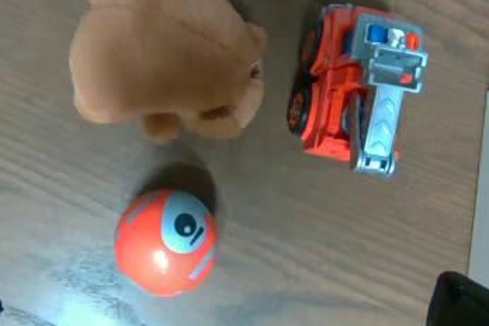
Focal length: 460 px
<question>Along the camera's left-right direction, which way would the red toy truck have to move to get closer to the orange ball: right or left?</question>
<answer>Left</answer>
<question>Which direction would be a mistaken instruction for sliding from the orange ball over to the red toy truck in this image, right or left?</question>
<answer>Left</answer>
